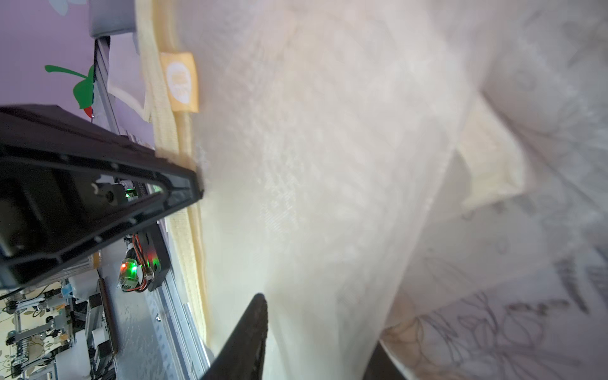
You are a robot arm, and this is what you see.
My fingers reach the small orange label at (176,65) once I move 57 mm left, 90 mm up and 45 mm forward.
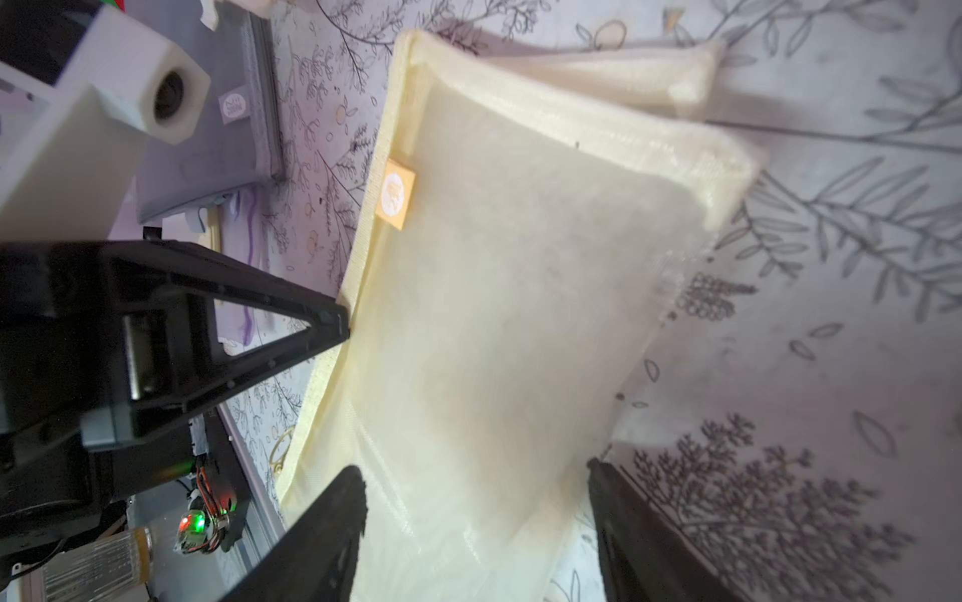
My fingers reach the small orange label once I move 32 mm left, 67 mm up and 80 mm forward.
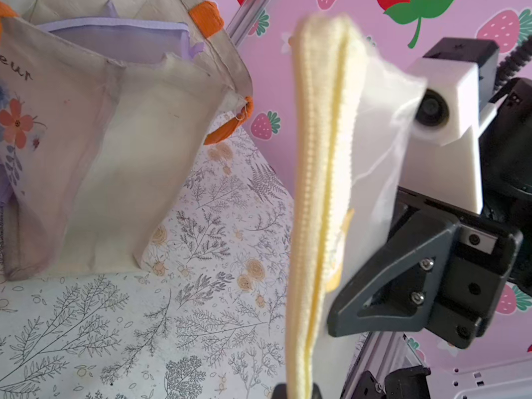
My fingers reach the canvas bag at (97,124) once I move 158 mm left, 23 mm up and 198 mm forward.
